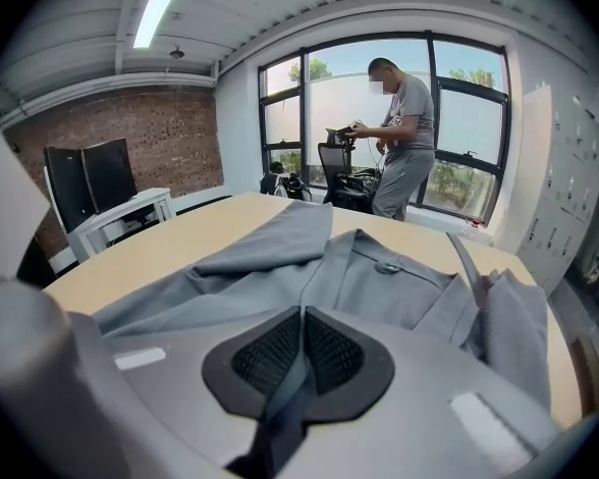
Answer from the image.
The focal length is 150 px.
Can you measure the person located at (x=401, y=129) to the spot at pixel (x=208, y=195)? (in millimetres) 3445 millimetres
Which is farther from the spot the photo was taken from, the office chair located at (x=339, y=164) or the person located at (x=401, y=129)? the office chair
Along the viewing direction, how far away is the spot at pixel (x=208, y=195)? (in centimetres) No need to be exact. 295 centimetres
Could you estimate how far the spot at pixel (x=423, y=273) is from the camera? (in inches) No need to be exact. 8 inches
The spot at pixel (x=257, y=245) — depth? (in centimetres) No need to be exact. 26 centimetres
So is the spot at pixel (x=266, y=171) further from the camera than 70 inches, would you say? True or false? true
